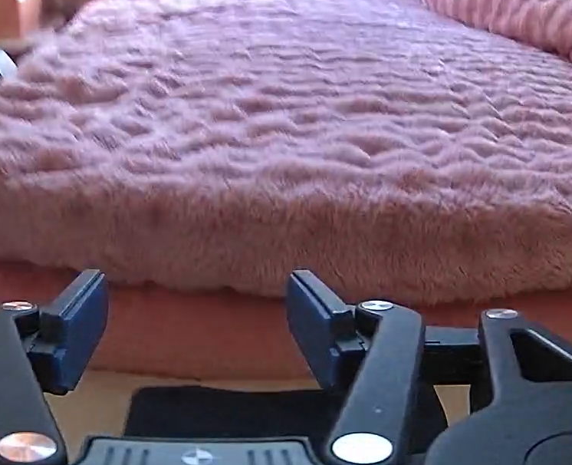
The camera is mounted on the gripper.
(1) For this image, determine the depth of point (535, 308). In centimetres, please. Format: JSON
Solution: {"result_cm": 52.5}
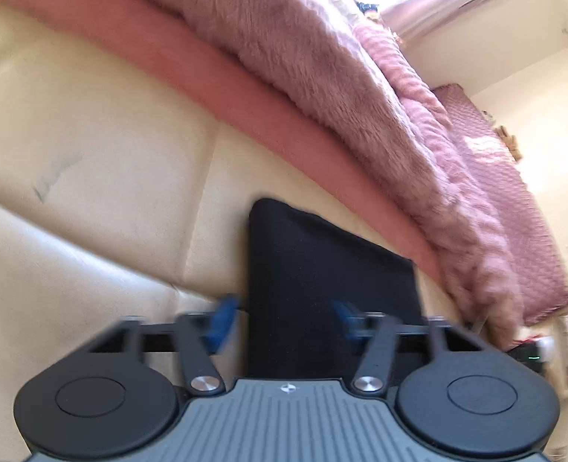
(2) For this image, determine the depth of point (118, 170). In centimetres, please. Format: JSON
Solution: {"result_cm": 13.2}
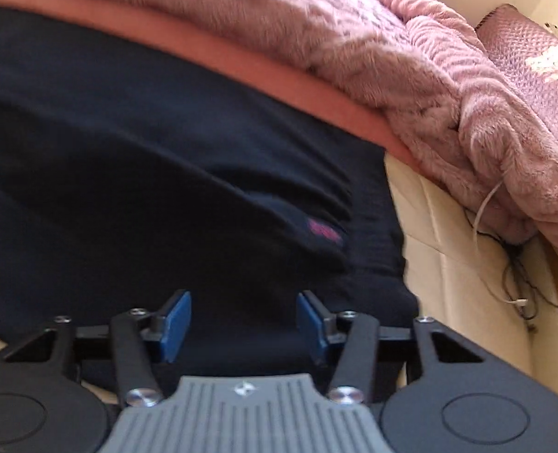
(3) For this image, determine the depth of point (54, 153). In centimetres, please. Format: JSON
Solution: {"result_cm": 21.5}
